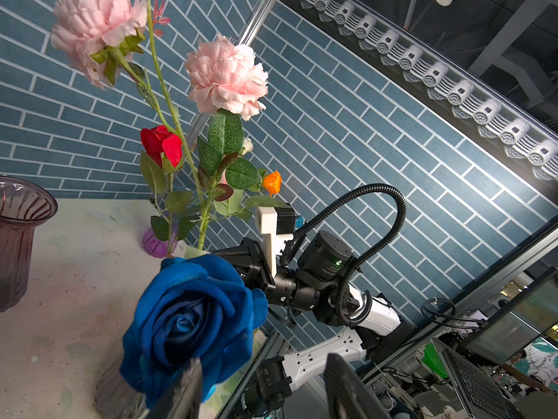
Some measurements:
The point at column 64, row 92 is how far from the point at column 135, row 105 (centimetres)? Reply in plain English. The segment joining the point at column 135, row 105 and the point at column 64, row 92 has a length of 17.7 cm.
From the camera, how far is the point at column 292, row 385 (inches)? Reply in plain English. The point at column 292, row 385 appears at a camera distance of 19.3 in.
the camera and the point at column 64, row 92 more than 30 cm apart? Yes.
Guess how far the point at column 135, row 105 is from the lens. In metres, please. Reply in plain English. In this image, the depth of the point at column 135, row 105 is roughly 0.702 m.
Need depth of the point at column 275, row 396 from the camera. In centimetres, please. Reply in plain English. Looking through the camera, the point at column 275, row 396 is about 48.0 cm away.
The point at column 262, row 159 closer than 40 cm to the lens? No.
